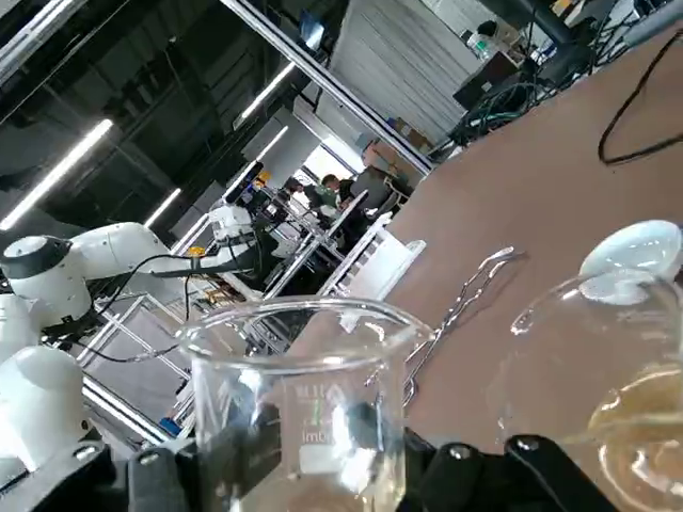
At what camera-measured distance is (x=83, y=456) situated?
96 millimetres

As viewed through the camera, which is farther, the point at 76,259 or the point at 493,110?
the point at 493,110

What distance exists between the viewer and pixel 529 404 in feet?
0.95

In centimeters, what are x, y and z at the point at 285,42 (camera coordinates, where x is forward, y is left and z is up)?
(128.4, 18.0, 67.5)

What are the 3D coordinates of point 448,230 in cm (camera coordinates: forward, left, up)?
(74.2, -19.0, 4.8)

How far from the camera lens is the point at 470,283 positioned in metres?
0.51

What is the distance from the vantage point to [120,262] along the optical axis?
670 mm

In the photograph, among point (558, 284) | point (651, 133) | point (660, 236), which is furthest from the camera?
point (651, 133)

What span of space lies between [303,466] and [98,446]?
2.02 inches

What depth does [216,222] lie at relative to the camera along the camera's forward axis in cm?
70.2

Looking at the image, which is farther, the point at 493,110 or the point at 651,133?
the point at 493,110

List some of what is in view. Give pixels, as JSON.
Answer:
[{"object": "small clear glass beaker", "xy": [301, 390]}]

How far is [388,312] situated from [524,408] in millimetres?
216

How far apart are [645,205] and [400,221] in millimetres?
856

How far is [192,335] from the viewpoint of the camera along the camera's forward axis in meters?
0.11

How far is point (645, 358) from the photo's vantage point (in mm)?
238

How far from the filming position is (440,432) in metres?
0.35
